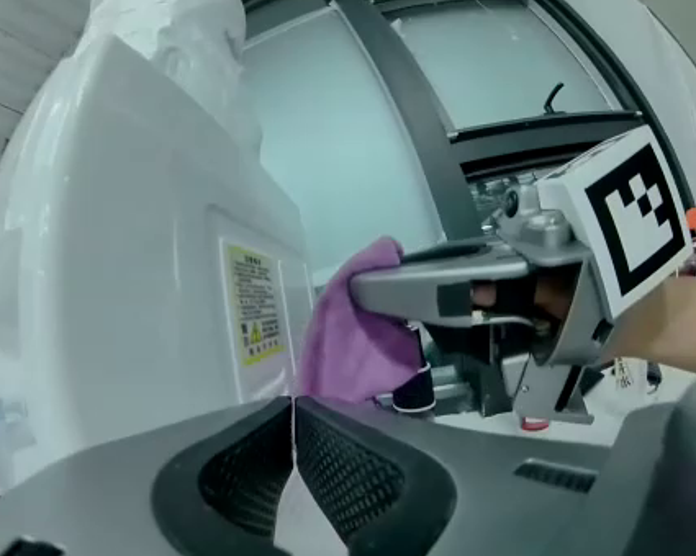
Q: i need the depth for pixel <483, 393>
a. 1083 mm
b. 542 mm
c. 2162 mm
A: b
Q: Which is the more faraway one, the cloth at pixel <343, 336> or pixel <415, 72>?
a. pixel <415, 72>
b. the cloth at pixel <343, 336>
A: a
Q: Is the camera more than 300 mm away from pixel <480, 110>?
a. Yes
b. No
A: a
